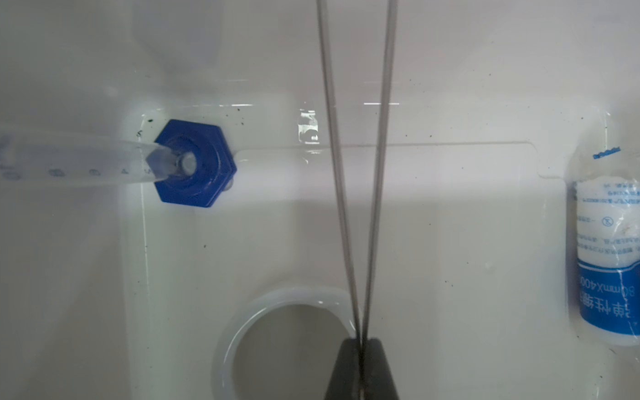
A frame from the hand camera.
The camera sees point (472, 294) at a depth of 6.8 inches.
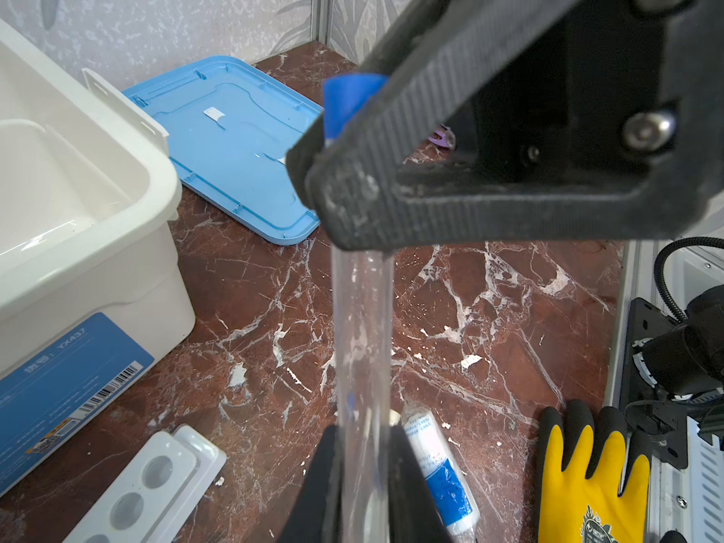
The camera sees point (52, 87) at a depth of 7.6 inches.
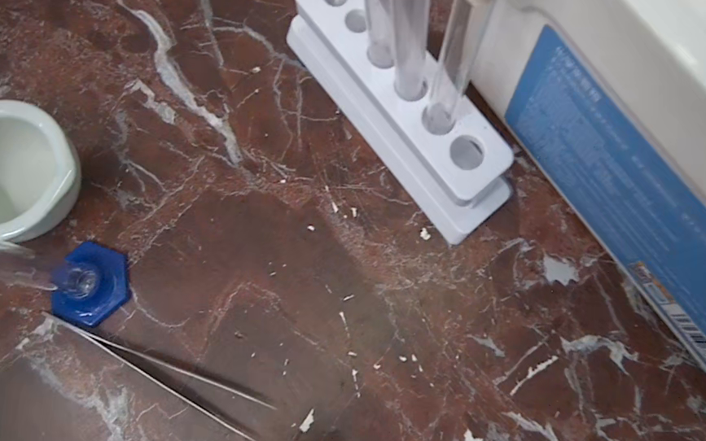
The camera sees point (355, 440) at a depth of 11.4 inches.
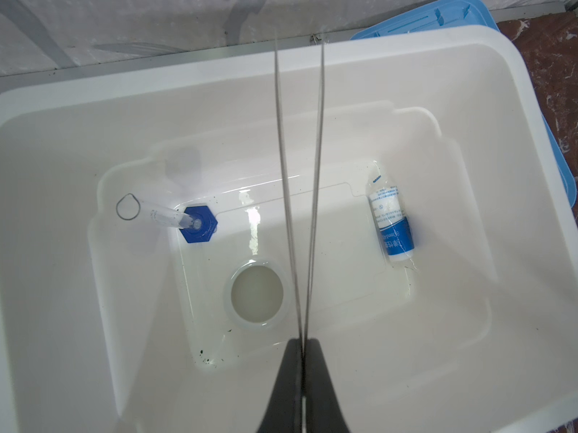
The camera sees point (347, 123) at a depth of 8.5 inches.
